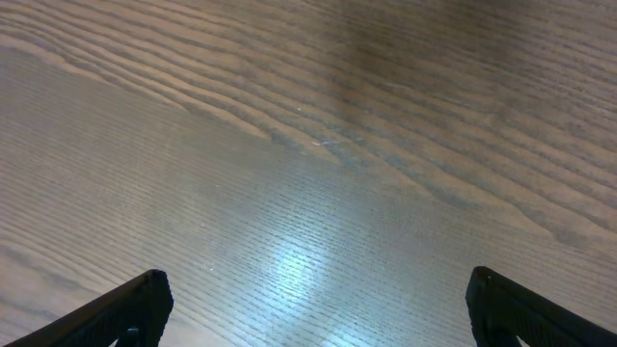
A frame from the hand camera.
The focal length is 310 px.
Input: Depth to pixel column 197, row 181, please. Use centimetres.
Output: approximately 26.5 centimetres
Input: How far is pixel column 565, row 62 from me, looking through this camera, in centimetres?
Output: approximately 21.1 centimetres
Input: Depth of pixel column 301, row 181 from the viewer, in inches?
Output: approximately 9.8 inches
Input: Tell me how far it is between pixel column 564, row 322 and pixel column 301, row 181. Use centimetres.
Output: approximately 19.8 centimetres
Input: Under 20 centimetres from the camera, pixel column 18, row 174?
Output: nope
